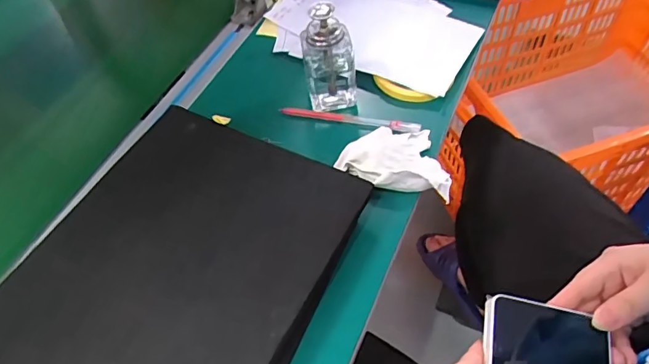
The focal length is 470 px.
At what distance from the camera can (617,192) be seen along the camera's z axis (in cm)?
88.8

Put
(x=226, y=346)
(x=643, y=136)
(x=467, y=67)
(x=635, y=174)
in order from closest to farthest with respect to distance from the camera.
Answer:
(x=226, y=346) < (x=467, y=67) < (x=643, y=136) < (x=635, y=174)

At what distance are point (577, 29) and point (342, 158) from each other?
94.3cm

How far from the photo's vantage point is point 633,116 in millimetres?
1131

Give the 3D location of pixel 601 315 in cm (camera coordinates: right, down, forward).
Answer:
(21.9, 10.6, 37.3)

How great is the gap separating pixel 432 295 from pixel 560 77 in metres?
0.665

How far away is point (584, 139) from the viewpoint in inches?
45.09

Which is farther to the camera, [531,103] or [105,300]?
[531,103]

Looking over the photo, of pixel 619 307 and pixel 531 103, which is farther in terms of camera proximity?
pixel 531 103

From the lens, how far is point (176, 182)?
0.458 meters

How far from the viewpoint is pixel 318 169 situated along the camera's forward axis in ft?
1.492

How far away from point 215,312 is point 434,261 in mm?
735

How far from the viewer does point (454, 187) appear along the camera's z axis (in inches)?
40.84

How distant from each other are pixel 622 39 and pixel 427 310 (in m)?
0.807

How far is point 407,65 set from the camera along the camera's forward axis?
827mm

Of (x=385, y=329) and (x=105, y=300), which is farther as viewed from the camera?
(x=385, y=329)

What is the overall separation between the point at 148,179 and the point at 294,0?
348 millimetres

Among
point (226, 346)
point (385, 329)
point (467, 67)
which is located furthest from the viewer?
point (385, 329)

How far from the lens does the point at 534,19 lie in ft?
3.460

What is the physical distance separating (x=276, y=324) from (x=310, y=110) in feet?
0.852

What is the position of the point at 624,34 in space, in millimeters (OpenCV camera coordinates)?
(702, -346, 1102)

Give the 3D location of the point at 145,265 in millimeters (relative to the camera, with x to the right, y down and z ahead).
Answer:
(-155, 72, 408)

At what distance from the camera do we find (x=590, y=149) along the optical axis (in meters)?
0.718
